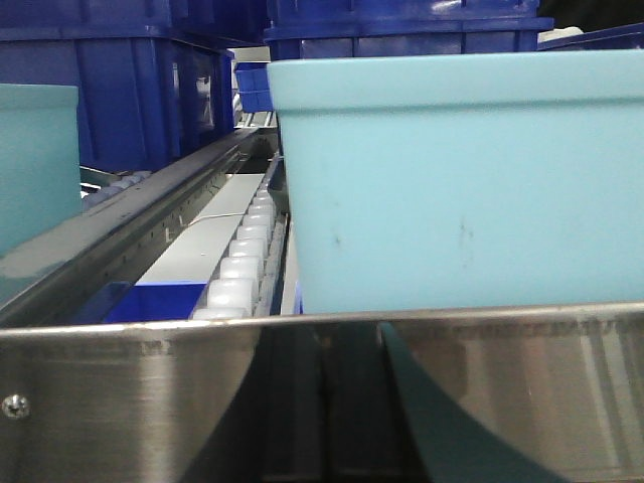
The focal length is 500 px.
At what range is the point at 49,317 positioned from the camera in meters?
0.260

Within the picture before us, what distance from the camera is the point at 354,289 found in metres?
0.225

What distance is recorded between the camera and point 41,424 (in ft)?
0.636

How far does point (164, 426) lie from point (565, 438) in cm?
16.6

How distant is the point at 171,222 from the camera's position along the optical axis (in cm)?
49.2

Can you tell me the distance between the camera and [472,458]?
0.212ft

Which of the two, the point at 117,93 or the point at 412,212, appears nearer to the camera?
the point at 412,212

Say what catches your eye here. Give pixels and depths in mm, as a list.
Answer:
- light teal bin (462,181): 210 mm
- rail (131,393): 198 mm

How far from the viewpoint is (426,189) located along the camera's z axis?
0.211 metres

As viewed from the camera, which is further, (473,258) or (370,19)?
(370,19)

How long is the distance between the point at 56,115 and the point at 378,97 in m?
0.279

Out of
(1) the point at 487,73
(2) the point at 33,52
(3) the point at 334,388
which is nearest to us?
(3) the point at 334,388

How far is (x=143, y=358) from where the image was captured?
0.197m

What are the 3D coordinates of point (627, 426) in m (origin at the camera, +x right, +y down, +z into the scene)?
(0.131, 0.086, 0.215)

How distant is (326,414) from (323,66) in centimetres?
14.2

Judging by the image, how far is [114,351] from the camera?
0.196 metres

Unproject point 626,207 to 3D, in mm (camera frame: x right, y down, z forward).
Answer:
(131, -7, 216)

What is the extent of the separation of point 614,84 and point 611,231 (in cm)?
6.4
